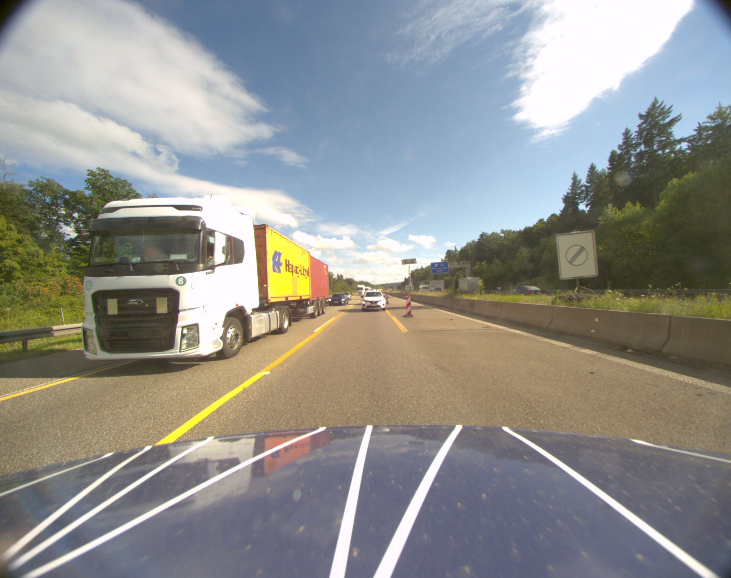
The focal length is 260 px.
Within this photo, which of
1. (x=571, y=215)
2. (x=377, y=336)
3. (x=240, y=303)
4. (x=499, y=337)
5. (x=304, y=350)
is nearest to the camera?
(x=240, y=303)

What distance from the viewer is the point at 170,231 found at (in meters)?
5.37

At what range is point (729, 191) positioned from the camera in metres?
19.0

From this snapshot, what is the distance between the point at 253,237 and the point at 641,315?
10.8 meters

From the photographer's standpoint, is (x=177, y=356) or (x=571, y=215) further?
(x=571, y=215)

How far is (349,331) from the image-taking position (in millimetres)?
10931

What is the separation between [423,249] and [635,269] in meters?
32.1

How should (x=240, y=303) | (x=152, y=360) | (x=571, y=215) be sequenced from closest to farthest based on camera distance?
(x=152, y=360) → (x=240, y=303) → (x=571, y=215)

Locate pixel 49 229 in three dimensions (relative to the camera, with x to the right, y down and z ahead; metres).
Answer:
(-63.18, -11.72, 54.14)

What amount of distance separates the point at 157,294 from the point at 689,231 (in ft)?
118

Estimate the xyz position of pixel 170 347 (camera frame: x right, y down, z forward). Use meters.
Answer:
(-3.78, 1.12, 5.16)

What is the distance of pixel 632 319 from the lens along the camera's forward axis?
6.21 meters

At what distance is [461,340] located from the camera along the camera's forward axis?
8.30 m

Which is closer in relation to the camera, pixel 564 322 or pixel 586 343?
pixel 586 343

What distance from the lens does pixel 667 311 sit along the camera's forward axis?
5878 mm

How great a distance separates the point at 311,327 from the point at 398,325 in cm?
417

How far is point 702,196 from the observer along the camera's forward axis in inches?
809

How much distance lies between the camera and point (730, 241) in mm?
21902

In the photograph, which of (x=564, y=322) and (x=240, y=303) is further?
(x=564, y=322)

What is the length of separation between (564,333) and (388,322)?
7.42 m

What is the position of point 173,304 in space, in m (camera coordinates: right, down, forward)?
(-3.69, 0.30, 5.14)

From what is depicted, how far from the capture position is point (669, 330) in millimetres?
5419

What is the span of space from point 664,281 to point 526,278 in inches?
1007
